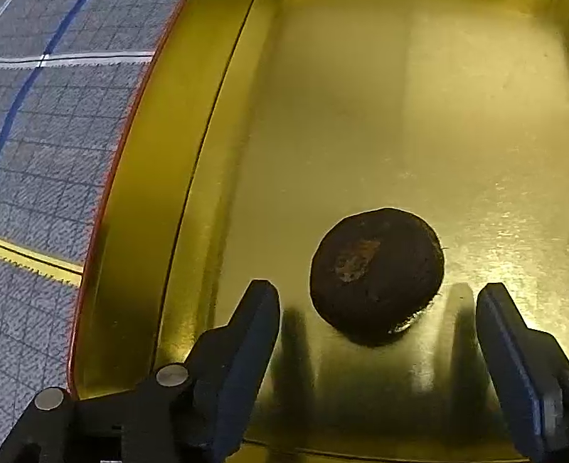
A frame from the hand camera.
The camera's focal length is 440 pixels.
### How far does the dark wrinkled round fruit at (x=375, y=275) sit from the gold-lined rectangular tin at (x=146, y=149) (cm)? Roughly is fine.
8 cm.

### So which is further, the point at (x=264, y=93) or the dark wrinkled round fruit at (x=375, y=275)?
The point at (x=264, y=93).

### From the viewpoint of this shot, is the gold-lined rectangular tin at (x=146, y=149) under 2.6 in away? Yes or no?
No.

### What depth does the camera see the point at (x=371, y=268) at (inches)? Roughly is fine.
5 in.

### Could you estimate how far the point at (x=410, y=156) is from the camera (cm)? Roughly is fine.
15 cm.

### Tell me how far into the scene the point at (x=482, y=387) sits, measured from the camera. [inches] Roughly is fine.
5 in.

